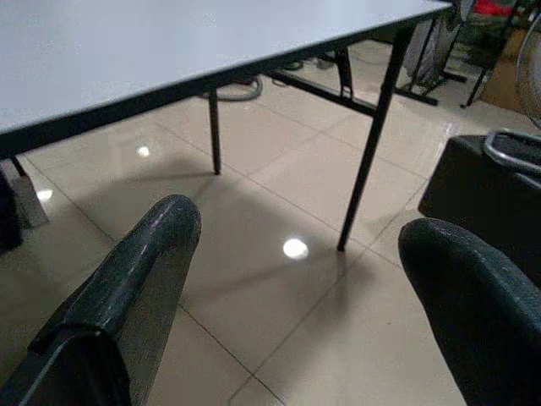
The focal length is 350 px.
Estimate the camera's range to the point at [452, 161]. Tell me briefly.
The depth is 43.0in.
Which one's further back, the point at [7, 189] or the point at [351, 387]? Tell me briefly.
The farther one is the point at [7, 189].
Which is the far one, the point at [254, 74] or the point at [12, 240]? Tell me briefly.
The point at [12, 240], I'd say.
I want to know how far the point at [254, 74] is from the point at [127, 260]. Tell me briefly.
That's roughly 11.2in.
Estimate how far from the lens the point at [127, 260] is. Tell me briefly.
Close to 2.6in.
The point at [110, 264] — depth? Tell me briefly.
Roughly 2.6in from the viewpoint.
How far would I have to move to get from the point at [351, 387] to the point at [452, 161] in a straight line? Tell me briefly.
Looks like 29.3in.
